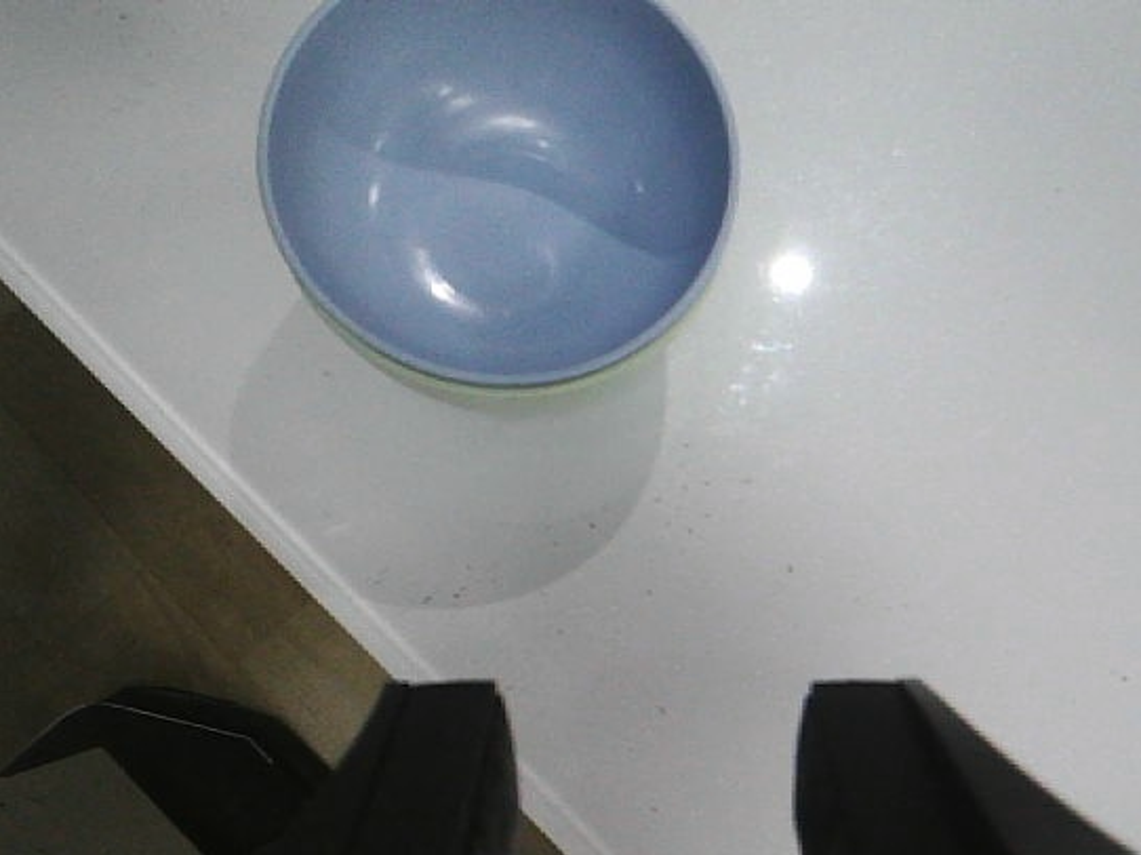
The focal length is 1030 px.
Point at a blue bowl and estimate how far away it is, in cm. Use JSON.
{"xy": [495, 177], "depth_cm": 33.9}
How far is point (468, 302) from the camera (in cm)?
33.2
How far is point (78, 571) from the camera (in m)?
1.034
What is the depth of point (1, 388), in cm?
109.8
